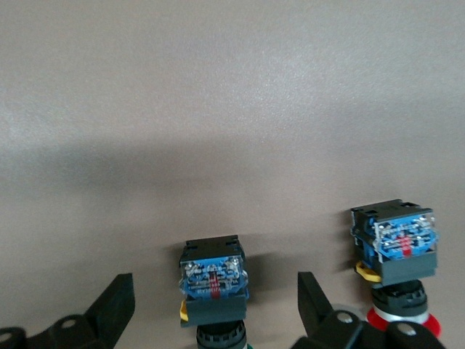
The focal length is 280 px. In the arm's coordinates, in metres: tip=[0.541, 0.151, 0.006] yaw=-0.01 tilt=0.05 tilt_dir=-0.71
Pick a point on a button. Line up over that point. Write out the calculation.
Button: pixel (212, 291)
Spot straight below the gripper: (215, 278)
Error right in the picture ≈ -0.002 m
Error up in the picture ≈ 0.001 m
Picture right, in the arm's axes = (cos(yaw), sin(yaw)) = (cos(-0.01), sin(-0.01)) = (1.000, -0.010)
Picture up, in the arm's axes = (-sin(yaw), cos(yaw)) = (0.010, 1.000)
Move = error right × picture right + error up × picture up = -0.002 × (1.000, -0.010) + 0.001 × (0.010, 1.000) = (-0.002, 0.001) m
New position = tip + move = (0.541, 0.151) + (-0.002, 0.001) = (0.539, 0.152) m
Length of the move = √((-0.002)² + 0.001²) = 0.002 m
Lined up to begin with (within 0.02 m)? 0.002 < 0.02, so yes
